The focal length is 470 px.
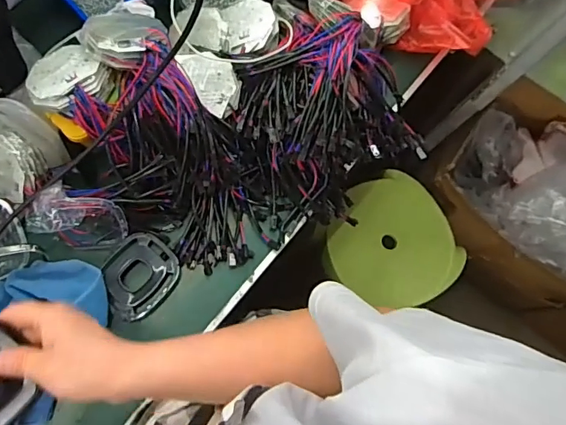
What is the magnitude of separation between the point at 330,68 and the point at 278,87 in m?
0.073

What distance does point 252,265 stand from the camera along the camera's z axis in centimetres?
68.0

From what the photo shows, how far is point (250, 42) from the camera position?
0.680m

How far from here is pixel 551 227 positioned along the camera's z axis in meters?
1.199

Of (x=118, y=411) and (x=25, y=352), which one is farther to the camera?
(x=118, y=411)

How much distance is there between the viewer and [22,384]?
384 millimetres

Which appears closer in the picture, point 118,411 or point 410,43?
point 118,411

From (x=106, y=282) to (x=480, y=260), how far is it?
919 mm

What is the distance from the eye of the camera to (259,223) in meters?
0.693

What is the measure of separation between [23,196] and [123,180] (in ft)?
0.435

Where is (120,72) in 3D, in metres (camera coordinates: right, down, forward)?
(-0.217, -0.187, 0.596)

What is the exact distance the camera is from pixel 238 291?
667mm

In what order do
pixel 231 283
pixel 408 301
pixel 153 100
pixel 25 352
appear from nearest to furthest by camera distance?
1. pixel 25 352
2. pixel 153 100
3. pixel 231 283
4. pixel 408 301

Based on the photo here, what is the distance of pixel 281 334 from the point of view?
393mm

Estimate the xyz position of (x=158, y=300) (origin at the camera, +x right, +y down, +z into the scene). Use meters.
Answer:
(-0.175, 0.122, 0.650)

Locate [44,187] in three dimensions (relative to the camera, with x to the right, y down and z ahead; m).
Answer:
(-0.307, -0.032, 0.573)

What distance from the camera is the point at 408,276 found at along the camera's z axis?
1040mm

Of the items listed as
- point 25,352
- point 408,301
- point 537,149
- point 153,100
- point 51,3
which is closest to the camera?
point 25,352

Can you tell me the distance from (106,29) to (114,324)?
39.6 cm

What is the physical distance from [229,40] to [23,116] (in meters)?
0.309

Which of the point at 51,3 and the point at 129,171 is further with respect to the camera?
the point at 51,3

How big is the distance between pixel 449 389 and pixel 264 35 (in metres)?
0.594

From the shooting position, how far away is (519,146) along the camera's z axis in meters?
1.306
